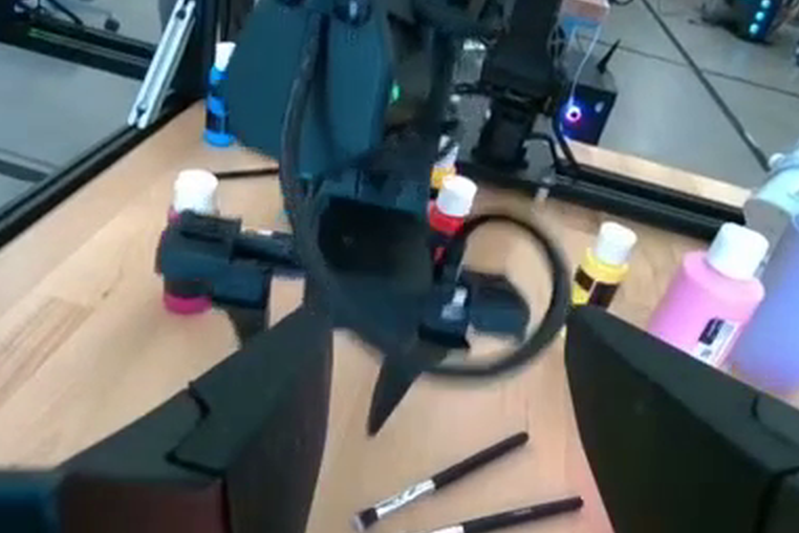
**How far left/right must the TCP travel to sit in line with the yellow bottle at (602, 267) (inches)? No need to be exact.**
6 in to the right.

**How far forward must the end effector still travel before its fingertips come level with the pink black-banded bottle at (198, 183) (inches)? No need to be exact.**
About 13 in.

**I need to line up with the pink black-banded bottle at (198, 183). How far sideways (inches)? No need to be exact.**
5 in to the left.

